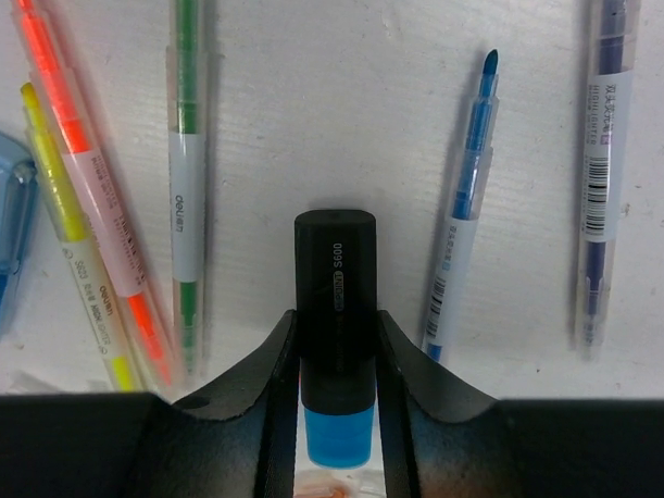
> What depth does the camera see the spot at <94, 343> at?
16.5 cm.
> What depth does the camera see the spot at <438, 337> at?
14.4 cm.
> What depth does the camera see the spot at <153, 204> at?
13.5 cm.
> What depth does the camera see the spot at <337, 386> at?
13.3 cm.
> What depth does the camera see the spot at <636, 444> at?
3.0 cm.
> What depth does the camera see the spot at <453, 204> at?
12.5 cm.
